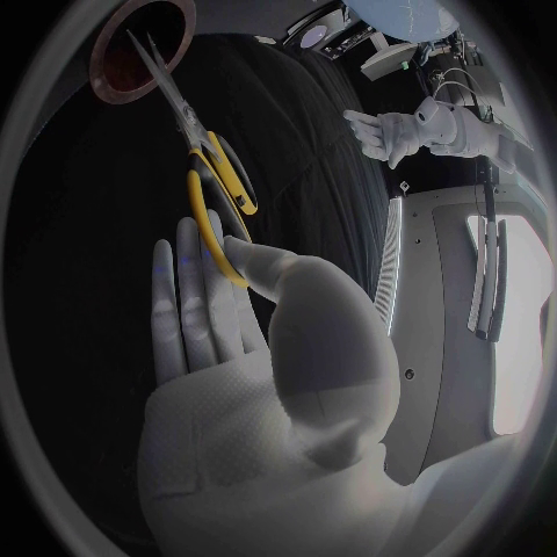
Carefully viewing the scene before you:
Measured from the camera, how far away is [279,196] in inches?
24.54

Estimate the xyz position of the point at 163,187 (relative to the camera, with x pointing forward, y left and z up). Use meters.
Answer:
(0.353, 0.321, 0.210)

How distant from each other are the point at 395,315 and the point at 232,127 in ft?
5.72

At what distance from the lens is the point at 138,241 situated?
0.33m

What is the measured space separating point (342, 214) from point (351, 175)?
35.9 centimetres

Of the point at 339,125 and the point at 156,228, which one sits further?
the point at 339,125

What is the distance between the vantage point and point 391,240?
1.73 meters

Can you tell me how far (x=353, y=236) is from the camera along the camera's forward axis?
111.4 centimetres

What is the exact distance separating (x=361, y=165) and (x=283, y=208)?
1214 mm

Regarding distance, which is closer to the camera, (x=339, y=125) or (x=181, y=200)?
(x=181, y=200)

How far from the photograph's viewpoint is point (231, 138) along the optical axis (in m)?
0.47

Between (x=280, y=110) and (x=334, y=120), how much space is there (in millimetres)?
650

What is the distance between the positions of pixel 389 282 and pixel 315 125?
58.99 inches

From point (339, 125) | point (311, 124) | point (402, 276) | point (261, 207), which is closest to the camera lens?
point (261, 207)

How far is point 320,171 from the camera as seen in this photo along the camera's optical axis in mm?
810

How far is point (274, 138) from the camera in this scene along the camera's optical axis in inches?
23.21

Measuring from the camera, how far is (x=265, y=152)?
0.56 meters

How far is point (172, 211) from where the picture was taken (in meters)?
0.38

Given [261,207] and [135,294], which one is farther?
[261,207]

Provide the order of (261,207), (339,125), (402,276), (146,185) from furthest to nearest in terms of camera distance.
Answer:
(402,276), (339,125), (261,207), (146,185)

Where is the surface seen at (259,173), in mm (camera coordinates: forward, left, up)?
(555, 58, 327)

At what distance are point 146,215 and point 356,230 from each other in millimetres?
1334

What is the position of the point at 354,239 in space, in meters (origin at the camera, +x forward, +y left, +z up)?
(1.125, -0.637, 0.242)
